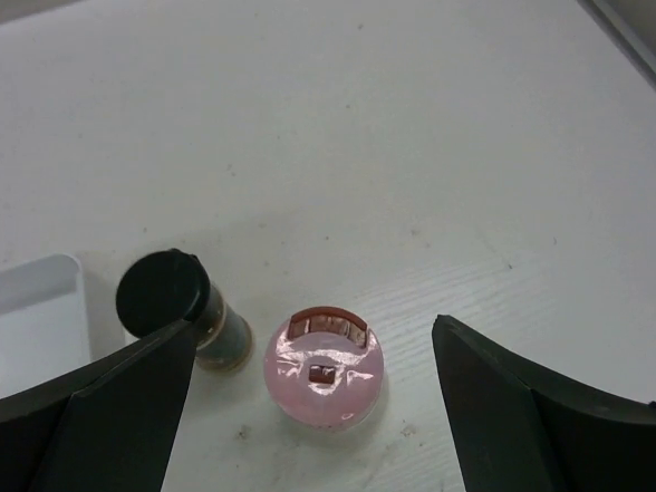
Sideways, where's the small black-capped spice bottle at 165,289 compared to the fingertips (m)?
0.064 metres to the left
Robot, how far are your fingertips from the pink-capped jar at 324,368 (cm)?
2.7 centimetres
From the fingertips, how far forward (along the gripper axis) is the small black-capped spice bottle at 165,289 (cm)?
3.3 centimetres
